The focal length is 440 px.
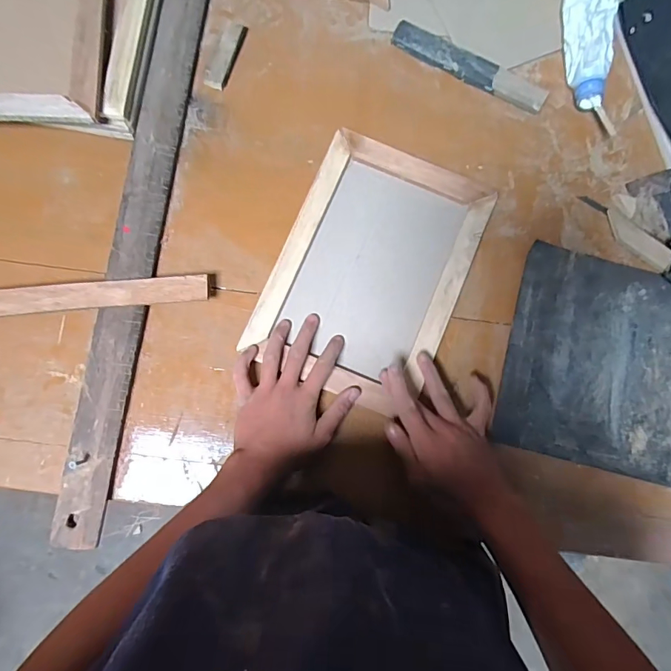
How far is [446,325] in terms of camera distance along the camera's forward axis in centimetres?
51.6

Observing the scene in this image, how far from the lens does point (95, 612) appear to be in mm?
308

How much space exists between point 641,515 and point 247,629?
18.92 inches

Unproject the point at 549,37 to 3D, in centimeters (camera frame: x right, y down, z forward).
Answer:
(27.1, -37.8, 55.8)

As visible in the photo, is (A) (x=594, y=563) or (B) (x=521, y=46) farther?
(A) (x=594, y=563)

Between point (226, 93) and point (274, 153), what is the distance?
0.315 feet

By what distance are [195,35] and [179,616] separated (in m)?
0.608

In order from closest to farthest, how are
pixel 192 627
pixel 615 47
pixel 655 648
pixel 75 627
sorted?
pixel 192 627
pixel 75 627
pixel 615 47
pixel 655 648

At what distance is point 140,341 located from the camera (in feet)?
1.640

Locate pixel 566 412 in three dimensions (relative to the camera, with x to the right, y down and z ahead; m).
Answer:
(0.267, 0.089, 0.509)

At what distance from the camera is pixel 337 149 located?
0.525m

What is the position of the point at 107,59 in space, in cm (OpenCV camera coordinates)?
(-25.8, -31.2, 49.8)

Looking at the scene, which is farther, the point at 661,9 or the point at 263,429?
the point at 661,9

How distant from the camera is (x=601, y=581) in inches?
49.64

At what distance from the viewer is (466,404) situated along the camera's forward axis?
50.5 cm

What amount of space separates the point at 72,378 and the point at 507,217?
1.776ft

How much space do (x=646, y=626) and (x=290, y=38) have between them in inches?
64.54

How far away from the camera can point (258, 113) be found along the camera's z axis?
54.2 centimetres

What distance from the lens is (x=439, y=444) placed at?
444 mm

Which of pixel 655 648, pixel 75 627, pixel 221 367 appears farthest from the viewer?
pixel 655 648

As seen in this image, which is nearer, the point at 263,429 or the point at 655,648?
the point at 263,429

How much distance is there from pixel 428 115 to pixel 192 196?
0.307 meters

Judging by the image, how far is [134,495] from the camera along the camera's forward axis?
0.483m
